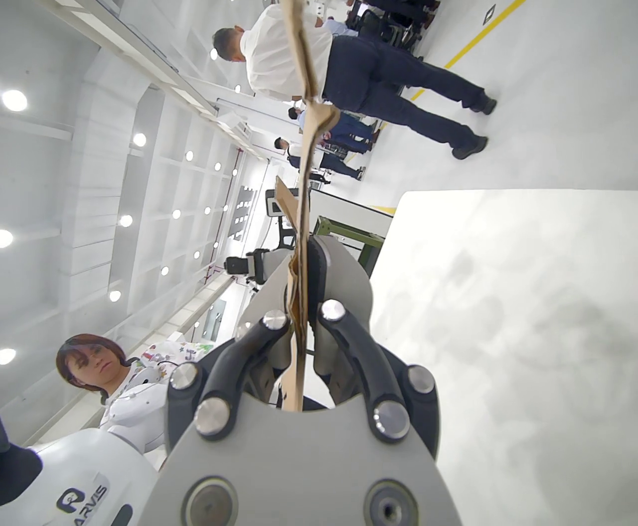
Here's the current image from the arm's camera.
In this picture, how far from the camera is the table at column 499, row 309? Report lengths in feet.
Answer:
approx. 0.9 ft
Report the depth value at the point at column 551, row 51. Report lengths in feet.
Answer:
approx. 3.1 ft
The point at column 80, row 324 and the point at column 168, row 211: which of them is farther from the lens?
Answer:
the point at column 168, row 211
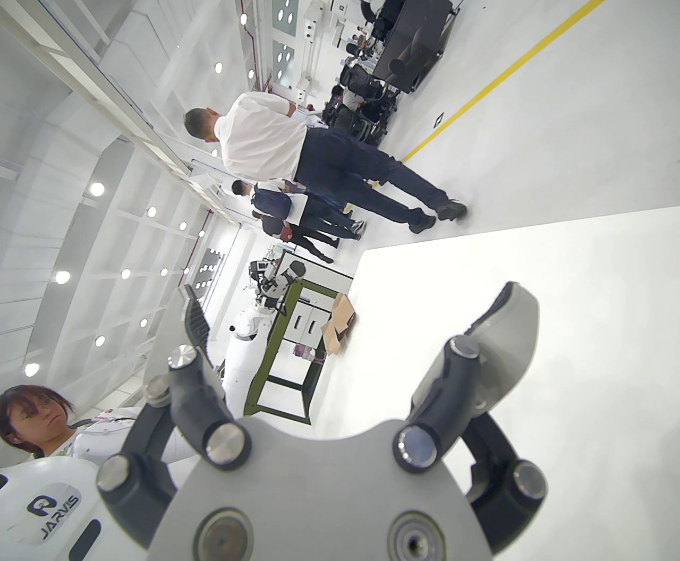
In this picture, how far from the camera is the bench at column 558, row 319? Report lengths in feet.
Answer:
approx. 0.8 ft
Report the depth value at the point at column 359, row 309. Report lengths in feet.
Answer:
approx. 2.4 ft
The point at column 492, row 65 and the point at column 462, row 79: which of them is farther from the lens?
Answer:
the point at column 462, row 79
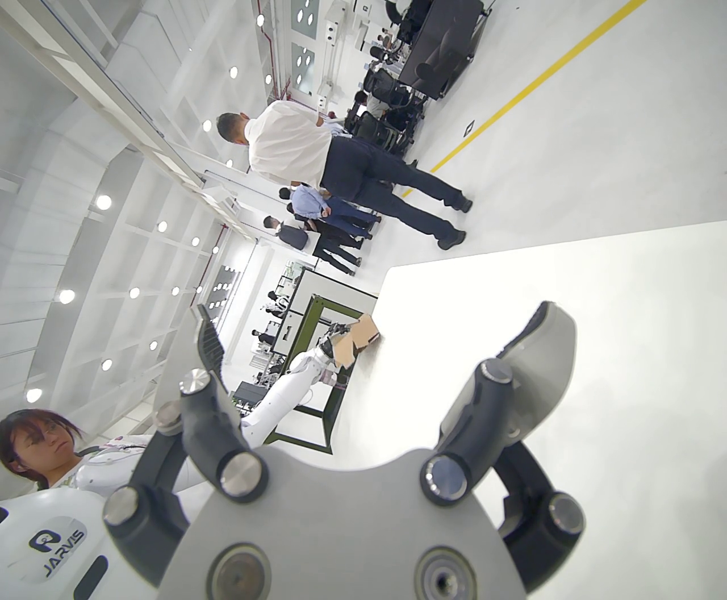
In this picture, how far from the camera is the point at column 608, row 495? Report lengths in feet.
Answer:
approx. 0.6 ft
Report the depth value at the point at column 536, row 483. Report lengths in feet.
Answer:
approx. 0.2 ft
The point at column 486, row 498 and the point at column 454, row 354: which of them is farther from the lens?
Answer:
the point at column 454, row 354
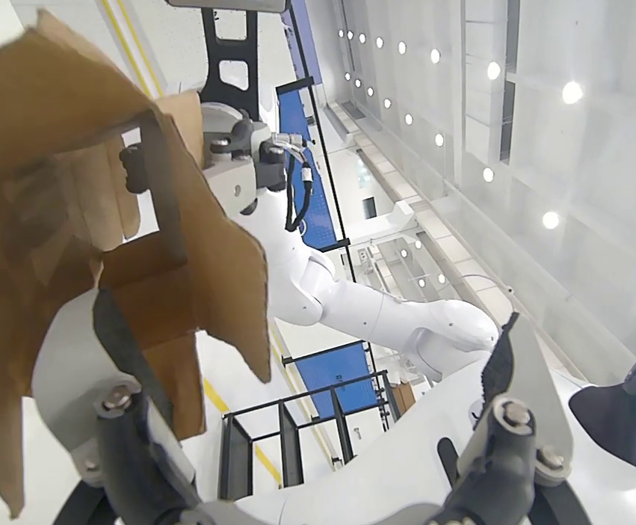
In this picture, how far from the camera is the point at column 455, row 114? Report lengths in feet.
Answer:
approx. 18.1 ft
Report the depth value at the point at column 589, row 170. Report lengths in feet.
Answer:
approx. 12.8 ft
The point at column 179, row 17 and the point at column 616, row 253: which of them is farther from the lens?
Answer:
the point at column 616, row 253
